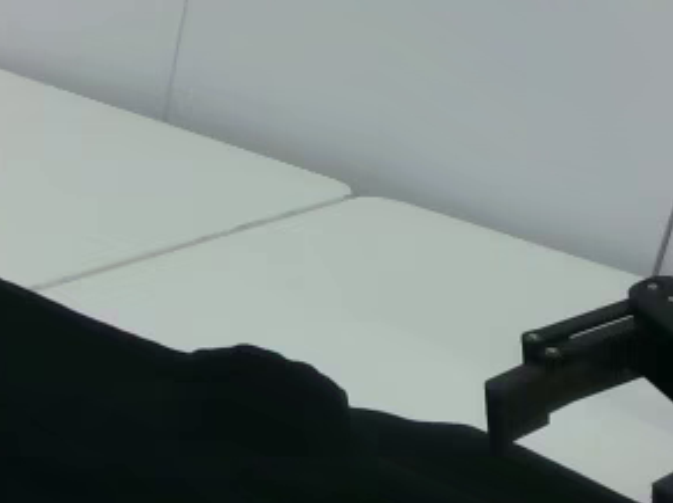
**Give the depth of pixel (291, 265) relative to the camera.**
78.9 centimetres.

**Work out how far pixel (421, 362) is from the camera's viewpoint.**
68.6 centimetres.

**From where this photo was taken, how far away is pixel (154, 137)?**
100.8 centimetres.

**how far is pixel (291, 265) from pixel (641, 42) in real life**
30.0 centimetres.

